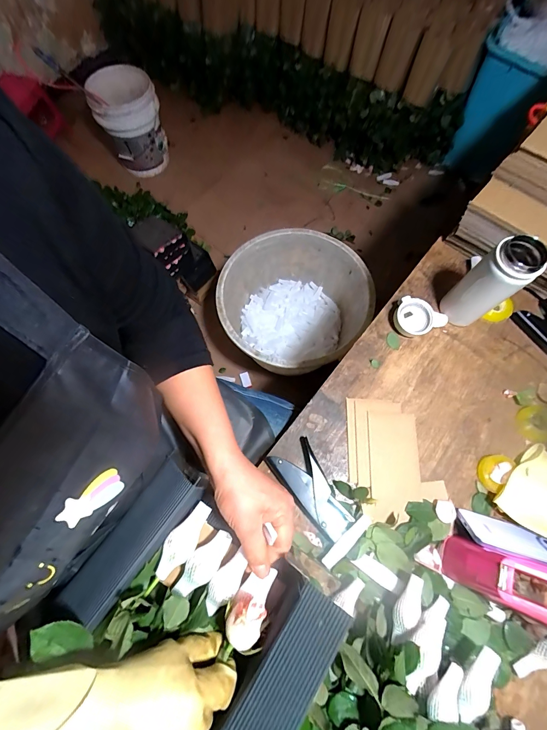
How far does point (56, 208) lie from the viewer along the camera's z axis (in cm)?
18.6

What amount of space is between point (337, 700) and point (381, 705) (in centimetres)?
5.9

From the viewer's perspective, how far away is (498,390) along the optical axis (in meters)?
0.559

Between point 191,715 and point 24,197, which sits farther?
point 191,715

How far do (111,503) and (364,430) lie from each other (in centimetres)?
39.6

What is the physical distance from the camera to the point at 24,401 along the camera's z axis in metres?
0.207

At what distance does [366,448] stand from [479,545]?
19.0cm

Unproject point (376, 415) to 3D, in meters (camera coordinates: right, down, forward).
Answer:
(0.174, 0.086, 0.543)

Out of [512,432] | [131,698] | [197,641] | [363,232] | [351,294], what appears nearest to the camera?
[131,698]

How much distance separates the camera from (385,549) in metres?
0.475

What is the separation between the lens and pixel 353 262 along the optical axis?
1118 mm

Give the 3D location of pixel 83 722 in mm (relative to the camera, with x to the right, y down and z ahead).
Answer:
(-140, 264, 236)

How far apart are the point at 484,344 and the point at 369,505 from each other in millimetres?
358

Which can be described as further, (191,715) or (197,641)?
(197,641)

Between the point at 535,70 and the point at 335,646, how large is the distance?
1.993 meters

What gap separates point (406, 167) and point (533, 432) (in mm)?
1476

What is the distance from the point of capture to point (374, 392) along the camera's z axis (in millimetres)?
558

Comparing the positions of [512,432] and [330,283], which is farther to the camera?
[330,283]

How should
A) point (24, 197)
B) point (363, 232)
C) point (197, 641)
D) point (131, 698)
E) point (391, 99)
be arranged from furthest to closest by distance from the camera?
point (363, 232) → point (391, 99) → point (197, 641) → point (131, 698) → point (24, 197)

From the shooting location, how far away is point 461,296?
54.6 cm

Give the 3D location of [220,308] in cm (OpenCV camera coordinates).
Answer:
(-18.2, -19.3, 110.3)

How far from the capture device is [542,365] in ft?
1.890

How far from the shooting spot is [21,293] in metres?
0.189
